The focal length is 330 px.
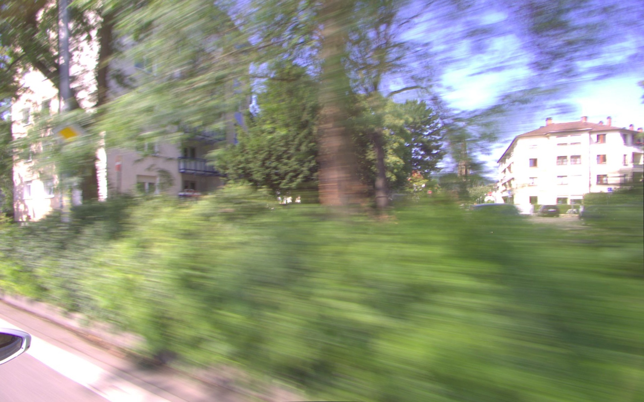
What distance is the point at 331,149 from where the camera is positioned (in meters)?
4.47

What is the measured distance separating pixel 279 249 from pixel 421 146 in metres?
1.40

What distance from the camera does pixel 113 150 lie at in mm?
4069

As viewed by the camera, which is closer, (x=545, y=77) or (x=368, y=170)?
(x=545, y=77)

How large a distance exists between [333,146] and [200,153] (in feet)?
86.3

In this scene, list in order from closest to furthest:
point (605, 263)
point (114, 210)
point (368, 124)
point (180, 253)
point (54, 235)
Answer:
point (368, 124) → point (605, 263) → point (180, 253) → point (54, 235) → point (114, 210)

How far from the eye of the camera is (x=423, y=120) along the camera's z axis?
5.42 ft

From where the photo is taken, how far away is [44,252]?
5152mm

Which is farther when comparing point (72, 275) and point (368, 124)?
point (72, 275)

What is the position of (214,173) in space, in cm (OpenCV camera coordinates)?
(-898, -271, 2732)

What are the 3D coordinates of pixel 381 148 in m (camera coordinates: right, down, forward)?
(2.53, -2.40, 14.03)

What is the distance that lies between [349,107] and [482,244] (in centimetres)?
207

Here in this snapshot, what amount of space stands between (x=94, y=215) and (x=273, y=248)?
5.15m

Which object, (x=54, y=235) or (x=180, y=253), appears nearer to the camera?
(x=180, y=253)

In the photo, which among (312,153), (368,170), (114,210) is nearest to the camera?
(114,210)

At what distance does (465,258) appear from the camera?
3208mm

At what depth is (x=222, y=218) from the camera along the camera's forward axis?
4744 mm

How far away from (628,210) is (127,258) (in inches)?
196

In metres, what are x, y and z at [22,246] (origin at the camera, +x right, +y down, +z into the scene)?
(-4.81, 0.60, 5.29)

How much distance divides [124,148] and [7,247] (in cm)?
323

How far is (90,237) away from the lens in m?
5.48

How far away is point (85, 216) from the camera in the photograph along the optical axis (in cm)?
629

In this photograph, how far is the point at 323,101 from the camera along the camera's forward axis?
6.54 ft
